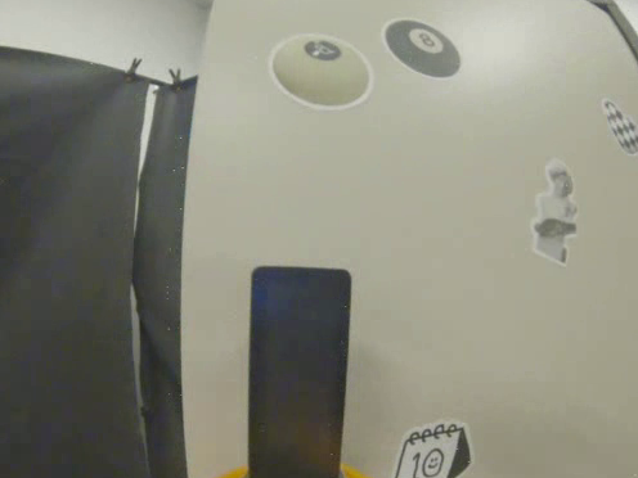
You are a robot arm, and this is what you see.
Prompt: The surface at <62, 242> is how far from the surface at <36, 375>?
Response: 39.3 centimetres

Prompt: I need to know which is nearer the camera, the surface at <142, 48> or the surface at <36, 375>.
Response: the surface at <36, 375>

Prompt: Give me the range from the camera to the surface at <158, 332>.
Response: 102.3 centimetres

